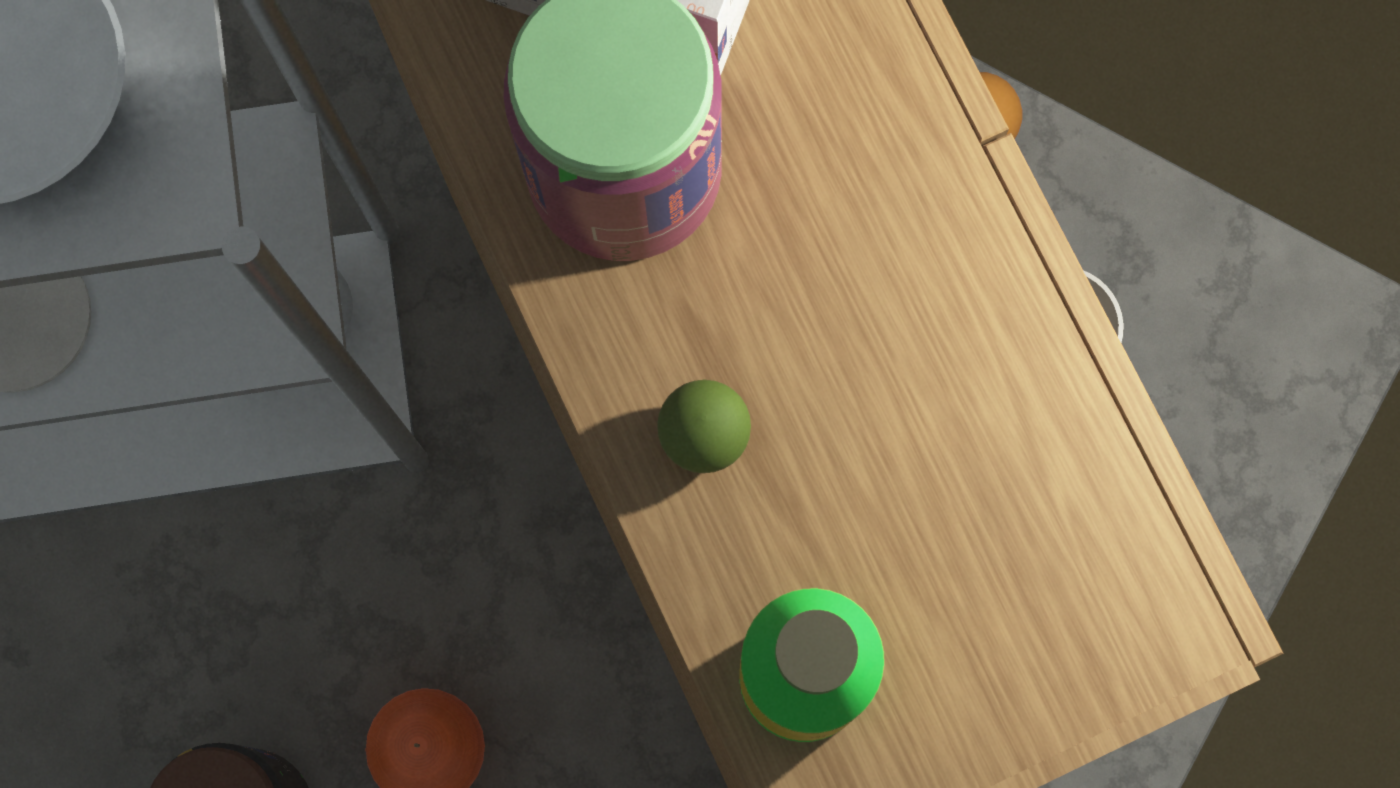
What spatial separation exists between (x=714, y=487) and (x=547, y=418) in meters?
0.58

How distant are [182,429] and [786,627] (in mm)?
811

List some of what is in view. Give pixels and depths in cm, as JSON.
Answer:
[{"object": "ball", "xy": [704, 426], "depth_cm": 91.6}, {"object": "bottle", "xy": [810, 664], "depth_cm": 79.9}]

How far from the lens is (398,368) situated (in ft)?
4.99

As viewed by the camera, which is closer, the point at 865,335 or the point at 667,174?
the point at 667,174

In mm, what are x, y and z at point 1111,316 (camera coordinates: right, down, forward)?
(270, -51, 1445)

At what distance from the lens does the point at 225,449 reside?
4.952ft

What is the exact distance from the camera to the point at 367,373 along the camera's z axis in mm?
1519

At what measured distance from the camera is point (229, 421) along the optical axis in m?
1.51

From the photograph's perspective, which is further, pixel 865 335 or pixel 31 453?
pixel 31 453

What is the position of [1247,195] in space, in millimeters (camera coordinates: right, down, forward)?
(628, -228, 2526)

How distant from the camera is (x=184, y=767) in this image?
1.36 meters

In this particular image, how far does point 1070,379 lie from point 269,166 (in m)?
0.52

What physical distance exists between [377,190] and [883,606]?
626mm

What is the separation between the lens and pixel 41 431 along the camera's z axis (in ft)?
4.96

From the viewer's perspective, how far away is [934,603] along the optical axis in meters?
0.94

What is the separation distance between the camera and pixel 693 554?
94.6 cm

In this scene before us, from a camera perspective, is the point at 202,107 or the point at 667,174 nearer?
the point at 667,174
